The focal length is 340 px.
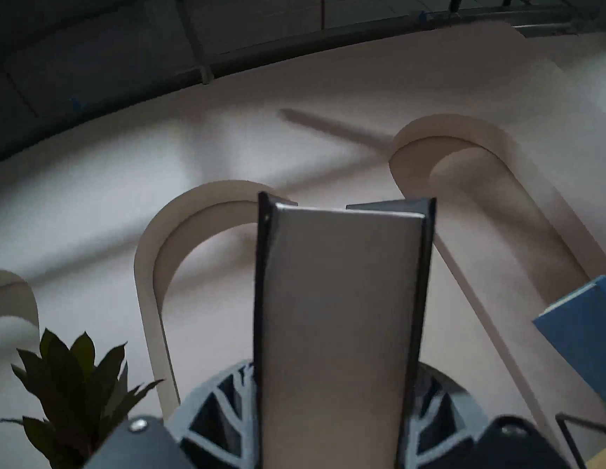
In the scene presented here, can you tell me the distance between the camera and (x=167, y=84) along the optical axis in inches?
80.87

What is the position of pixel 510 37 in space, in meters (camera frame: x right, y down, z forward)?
(1.536, -1.520, 2.319)

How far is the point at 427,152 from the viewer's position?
201.0 centimetres

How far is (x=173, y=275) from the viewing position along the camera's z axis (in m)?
1.697

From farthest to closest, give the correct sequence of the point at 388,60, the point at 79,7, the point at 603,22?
the point at 603,22
the point at 79,7
the point at 388,60

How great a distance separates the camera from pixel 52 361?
968mm

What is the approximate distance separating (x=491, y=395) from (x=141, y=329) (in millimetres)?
1410

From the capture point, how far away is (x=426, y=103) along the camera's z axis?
1942 millimetres

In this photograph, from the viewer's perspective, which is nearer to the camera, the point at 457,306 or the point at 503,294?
the point at 457,306

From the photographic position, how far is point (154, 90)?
6.748 feet

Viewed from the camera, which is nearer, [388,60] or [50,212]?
[50,212]

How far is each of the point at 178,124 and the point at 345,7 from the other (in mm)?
2950

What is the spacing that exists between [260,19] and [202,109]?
7.367 feet

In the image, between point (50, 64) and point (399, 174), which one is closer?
point (399, 174)

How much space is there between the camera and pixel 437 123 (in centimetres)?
195.4

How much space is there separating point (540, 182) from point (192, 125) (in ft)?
6.333

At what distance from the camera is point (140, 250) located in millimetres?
1589

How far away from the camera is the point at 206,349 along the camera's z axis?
150.6cm

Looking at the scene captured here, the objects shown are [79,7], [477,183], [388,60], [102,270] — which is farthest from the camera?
[79,7]

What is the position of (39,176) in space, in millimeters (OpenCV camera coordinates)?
(-1478, -345, 1826)

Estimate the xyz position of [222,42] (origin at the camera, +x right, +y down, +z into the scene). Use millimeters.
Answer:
(-869, -2047, 3625)

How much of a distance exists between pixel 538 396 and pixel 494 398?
1.180 feet

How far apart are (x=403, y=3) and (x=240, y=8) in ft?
6.456
